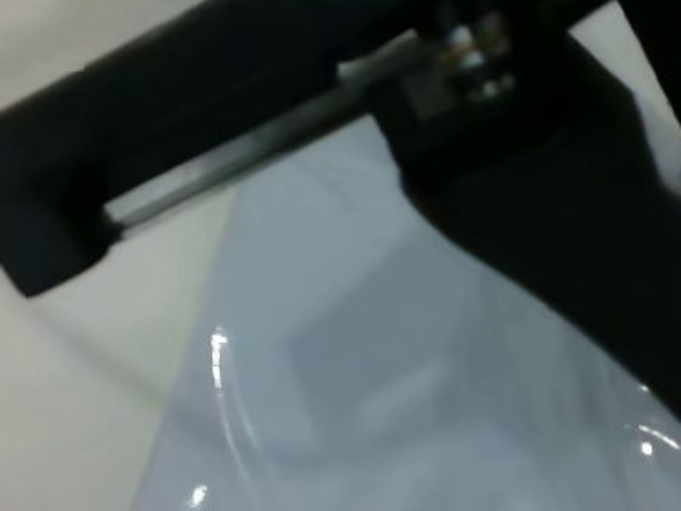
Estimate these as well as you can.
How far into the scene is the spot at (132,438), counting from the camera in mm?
297 mm
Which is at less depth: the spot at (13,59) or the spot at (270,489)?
The spot at (270,489)
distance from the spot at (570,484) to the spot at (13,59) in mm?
206 mm
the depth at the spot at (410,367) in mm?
282 mm
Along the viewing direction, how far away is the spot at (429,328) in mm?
286 mm
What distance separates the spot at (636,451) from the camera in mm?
262 mm
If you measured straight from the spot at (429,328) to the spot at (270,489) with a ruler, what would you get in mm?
57 mm
